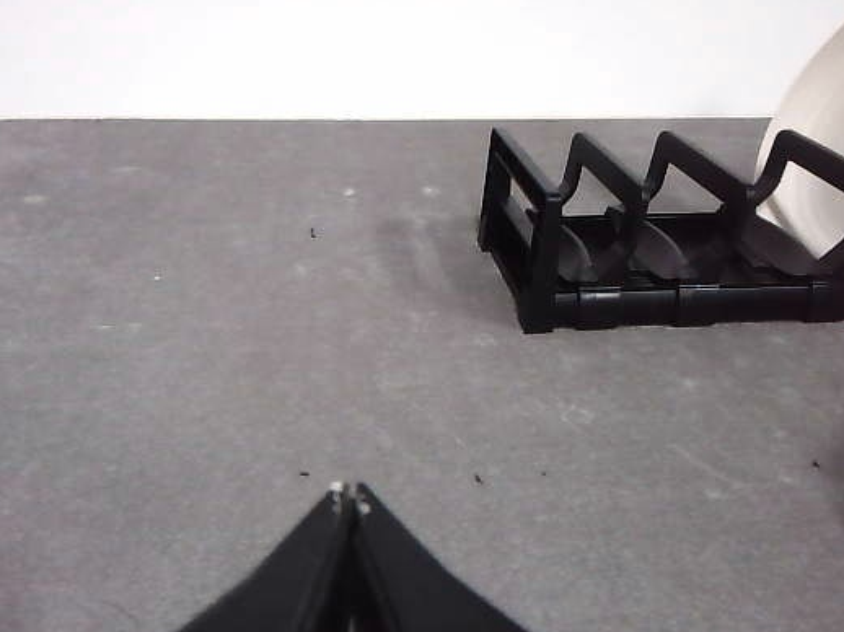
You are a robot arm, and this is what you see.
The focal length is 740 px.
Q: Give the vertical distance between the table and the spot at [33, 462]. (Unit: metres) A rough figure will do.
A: It's 0.00 m up.
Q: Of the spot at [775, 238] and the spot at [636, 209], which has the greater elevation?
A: It's the spot at [636, 209].
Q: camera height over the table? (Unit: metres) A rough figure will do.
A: It's 0.21 m up.
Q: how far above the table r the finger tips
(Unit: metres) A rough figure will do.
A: I'd estimate 0.12 m.
